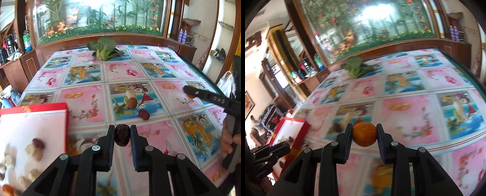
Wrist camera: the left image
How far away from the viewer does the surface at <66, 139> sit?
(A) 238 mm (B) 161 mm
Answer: (B) 161 mm
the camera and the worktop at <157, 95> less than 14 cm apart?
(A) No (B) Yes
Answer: (A) No
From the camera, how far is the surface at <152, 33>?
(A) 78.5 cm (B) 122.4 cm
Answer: (B) 122.4 cm
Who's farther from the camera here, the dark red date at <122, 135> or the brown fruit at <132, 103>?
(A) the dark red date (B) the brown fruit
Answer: (B) the brown fruit
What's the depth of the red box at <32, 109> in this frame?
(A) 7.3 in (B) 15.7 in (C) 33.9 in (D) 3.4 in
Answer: (A) 7.3 in
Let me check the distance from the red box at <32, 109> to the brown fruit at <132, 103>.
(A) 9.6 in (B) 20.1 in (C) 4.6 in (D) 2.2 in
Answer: (A) 9.6 in
